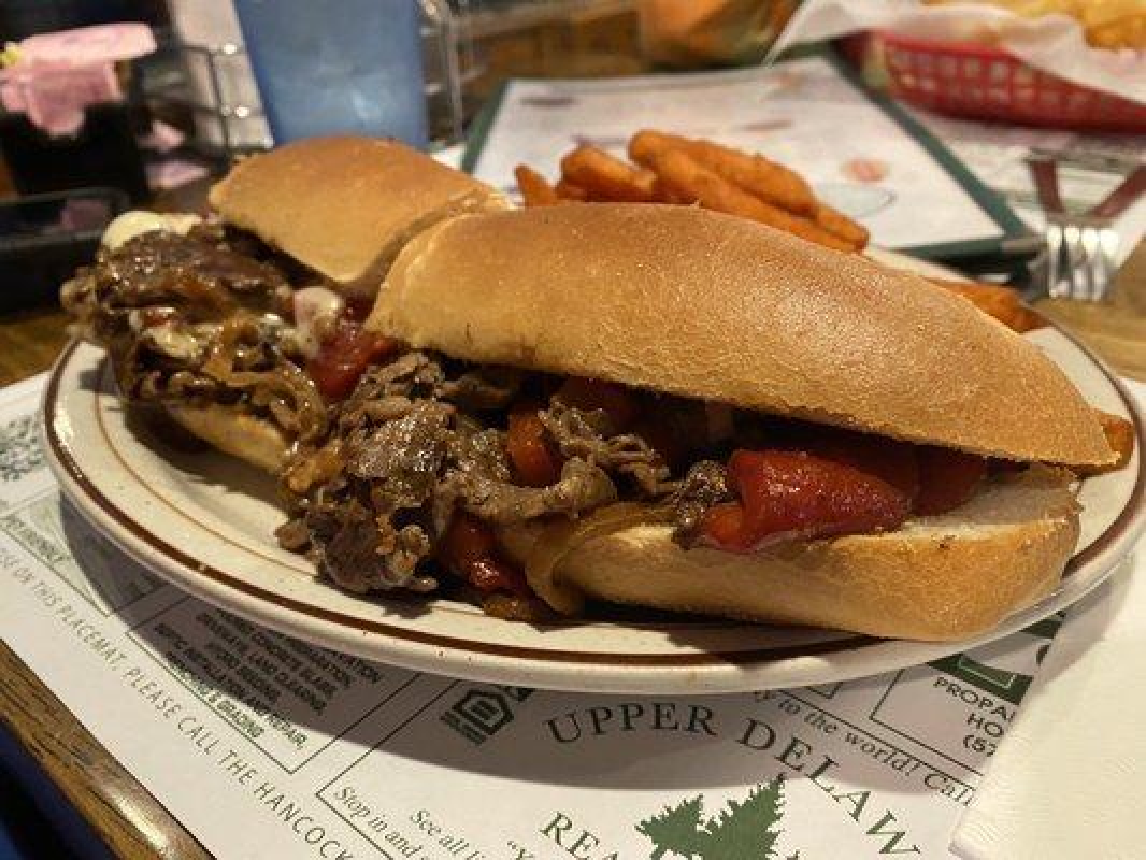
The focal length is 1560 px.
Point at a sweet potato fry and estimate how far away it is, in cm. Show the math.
Position in the image: (732, 198)
Endpoints: (650, 160), (850, 250)
Span in pixels = √((850 − 650)² + (250 − 160)²) = 219 px
True span ≈ 7.3 cm
Distance from the camera = focal length × true span / span in pixels = 1560 × 7.3 / 219 = 52.0 cm
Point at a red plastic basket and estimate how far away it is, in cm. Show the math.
Position in the image: (996, 87)
Endpoints: (882, 56), (1144, 123)
Span in pixels = √((1144 − 882)² + (123 − 56)²) = 270 px
True span ≈ 13.4 cm
Distance from the camera = focal length × true span / span in pixels = 1560 × 13.4 / 270 = 77.4 cm
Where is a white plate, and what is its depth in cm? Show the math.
Position in the image: (459, 639)
Endpoints: (80, 510), (1078, 596)
Span in pixels = √((1078 − 80)² + (596 − 510)²) = 1002 px
True span ≈ 25.3 cm
Distance from the camera = focal length × true span / span in pixels = 1560 × 25.3 / 1002 = 39.4 cm
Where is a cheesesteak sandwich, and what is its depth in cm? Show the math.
Position in the image: (693, 431)
Endpoints: (338, 405), (1106, 463)
Span in pixels = √((1106 − 338)² + (463 − 405)²) = 770 px
True span ≈ 19.4 cm
Distance from the camera = focal length × true span / span in pixels = 1560 × 19.4 / 770 = 39.3 cm
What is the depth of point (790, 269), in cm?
39.0
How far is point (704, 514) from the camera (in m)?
0.380
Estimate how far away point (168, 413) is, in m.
0.484
